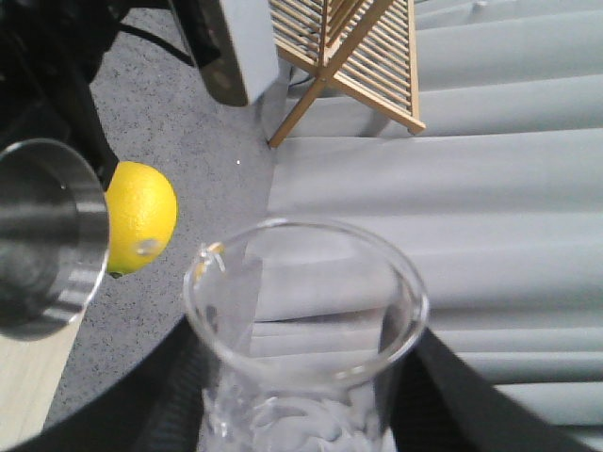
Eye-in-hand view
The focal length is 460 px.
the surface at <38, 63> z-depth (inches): 6
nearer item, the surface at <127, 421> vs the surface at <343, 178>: surface at <127, 421>
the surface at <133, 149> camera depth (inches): 18
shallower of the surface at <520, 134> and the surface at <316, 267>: surface at <316, 267>
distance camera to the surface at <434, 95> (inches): 33
